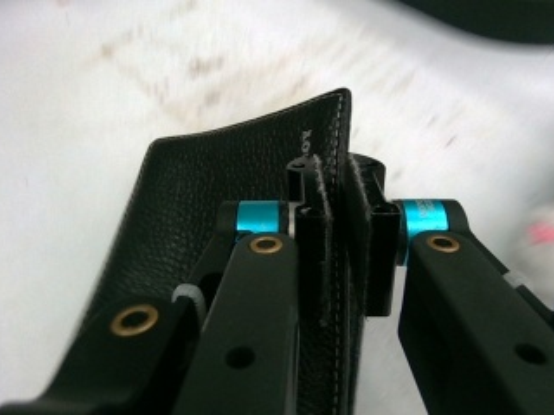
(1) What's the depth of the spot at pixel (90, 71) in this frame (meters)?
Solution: 0.243m.
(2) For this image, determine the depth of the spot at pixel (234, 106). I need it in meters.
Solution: 0.205m.
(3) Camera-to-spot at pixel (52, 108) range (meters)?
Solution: 0.229m.
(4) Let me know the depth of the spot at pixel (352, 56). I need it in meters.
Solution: 0.212m.
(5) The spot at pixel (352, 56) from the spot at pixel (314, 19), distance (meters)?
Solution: 0.045m.
